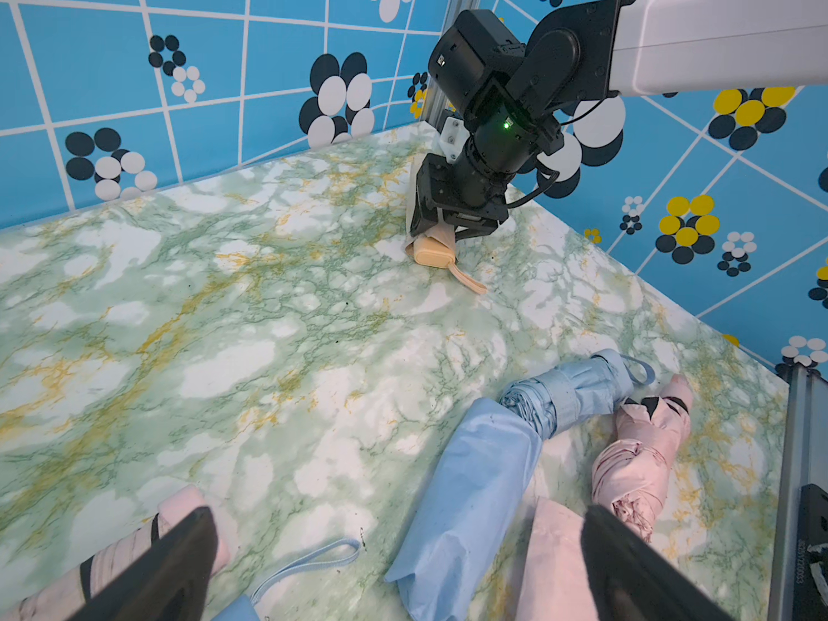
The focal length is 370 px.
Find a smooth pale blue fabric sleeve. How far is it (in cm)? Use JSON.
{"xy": [468, 504], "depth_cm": 27.1}
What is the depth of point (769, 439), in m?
0.444
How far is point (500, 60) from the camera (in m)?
0.308
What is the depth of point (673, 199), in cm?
58.0
